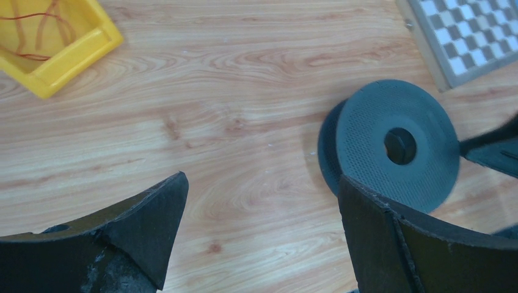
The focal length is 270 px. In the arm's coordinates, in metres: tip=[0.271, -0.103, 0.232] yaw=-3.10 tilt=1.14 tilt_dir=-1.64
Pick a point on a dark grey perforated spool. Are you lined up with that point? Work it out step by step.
Dark grey perforated spool: pixel (391, 105)
Where the gripper would land if lowered straight down: (222, 197)
Gap right in the picture ≈ 0.230 m
Gap up in the picture ≈ 0.135 m
Picture right, in the arm's axes = (cos(yaw), sin(yaw)) = (cos(-3.10), sin(-3.10)) = (-0.999, -0.042)
Picture up, in the arm's axes = (-sin(yaw), cos(yaw)) = (0.042, -0.999)
Move = gap right × picture right + gap up × picture up = 0.230 × (-0.999, -0.042) + 0.135 × (0.042, -0.999) = (-0.224, -0.145) m
New position = tip + move = (0.271, -0.103) + (-0.224, -0.145) = (0.047, -0.248) m
Distance to move = √((-0.224)² + (-0.145)²) = 0.267 m
Lined up (within 0.02 m)? 0.267 ≥ 0.02, so no
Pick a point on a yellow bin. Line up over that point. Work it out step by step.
Yellow bin: pixel (58, 33)
Where the gripper would land if lowered straight down: (222, 197)
Gap right in the picture ≈ -0.225 m
Gap up in the picture ≈ 0.204 m
Picture right, in the arm's axes = (cos(yaw), sin(yaw)) = (cos(-3.10), sin(-3.10)) = (-0.999, -0.042)
Picture up, in the arm's axes = (-sin(yaw), cos(yaw)) = (0.042, -0.999)
Move = gap right × picture right + gap up × picture up = -0.225 × (-0.999, -0.042) + 0.204 × (0.042, -0.999) = (0.233, -0.194) m
New position = tip + move = (0.271, -0.103) + (0.233, -0.194) = (0.504, -0.297) m
Distance to move = √(0.233² + (-0.194)²) = 0.303 m
Lined up already (within 0.02 m)? 0.303 ≥ 0.02, so no
